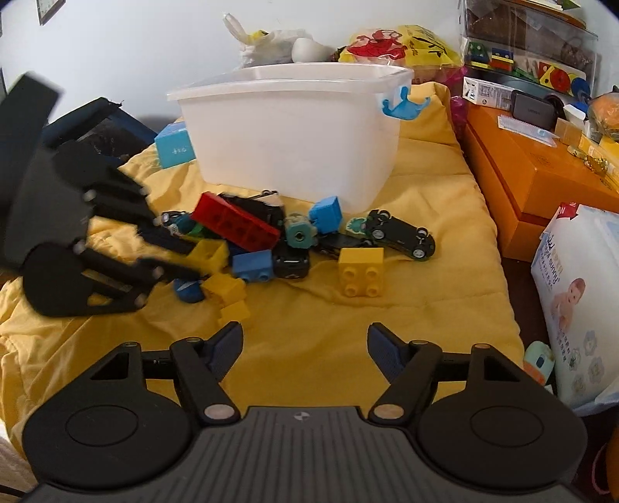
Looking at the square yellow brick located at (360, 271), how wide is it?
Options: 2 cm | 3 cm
3 cm
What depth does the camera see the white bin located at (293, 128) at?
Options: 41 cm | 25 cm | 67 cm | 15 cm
25 cm
